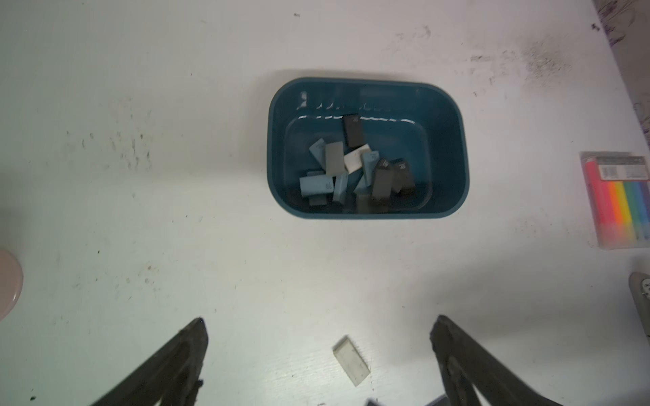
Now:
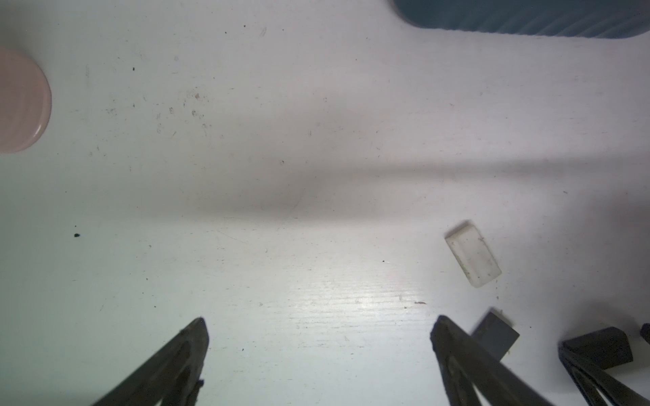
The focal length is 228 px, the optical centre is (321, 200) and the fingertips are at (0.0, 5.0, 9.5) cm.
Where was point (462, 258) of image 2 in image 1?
[343, 365]
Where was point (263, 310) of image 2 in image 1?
out of view
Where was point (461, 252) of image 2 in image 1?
[342, 361]
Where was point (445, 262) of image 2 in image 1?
[335, 368]
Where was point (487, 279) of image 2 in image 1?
[361, 379]
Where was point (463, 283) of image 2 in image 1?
[348, 383]
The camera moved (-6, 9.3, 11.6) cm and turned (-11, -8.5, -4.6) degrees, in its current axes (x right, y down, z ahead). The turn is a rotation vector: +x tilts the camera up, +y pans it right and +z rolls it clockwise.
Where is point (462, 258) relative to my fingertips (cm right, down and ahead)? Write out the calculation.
Match in image 1: (343, 365)
Lens distortion: small
Without the rotation = (343, 365) rotated by (11, 8.5, 4.6) degrees = (363, 311)
Shift in x = 363 - 462 = -99 px
Pixels from centre = 363 - 321 = 42 px
Depth = (focal length * move right - pixels from centre * move ahead) / shift = (228 * (-6) - 42 * 11.6) / (-99) = (-1368 - 487.2) / (-99) = -1855.2 / (-99) = 18.7 cm
Right of the camera ~ 11.6 cm
Down from the camera ~ 4.5 cm
Offset = (right, down, depth) - fingertips = (11.6, 4.5, 18.7) - (0.0, 5.0, 9.5) = (11.6, -0.5, 9.2) cm
If I closed now, would that point be between the fingertips? no
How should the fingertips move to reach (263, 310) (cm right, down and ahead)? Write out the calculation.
Match in image 1: out of view, so can't triangulate
Depth by eye ~ 21.1 cm
Right of the camera ~ -5.4 cm
Down from the camera ~ 9.6 cm
Offset = (right, down, depth) - fingertips = (-5.4, 9.6, 21.1) - (0.0, 5.0, 9.5) = (-5.4, 4.6, 11.6) cm
If I closed now, would that point be between the fingertips? no
